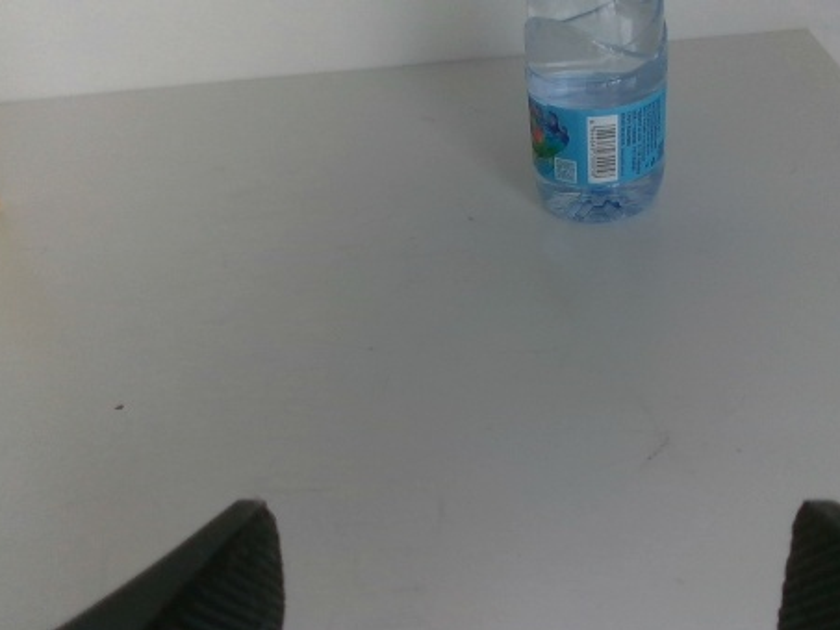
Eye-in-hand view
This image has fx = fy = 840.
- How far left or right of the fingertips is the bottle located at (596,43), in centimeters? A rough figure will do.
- 4cm to the right
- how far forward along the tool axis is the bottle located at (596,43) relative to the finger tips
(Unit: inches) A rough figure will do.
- 11in
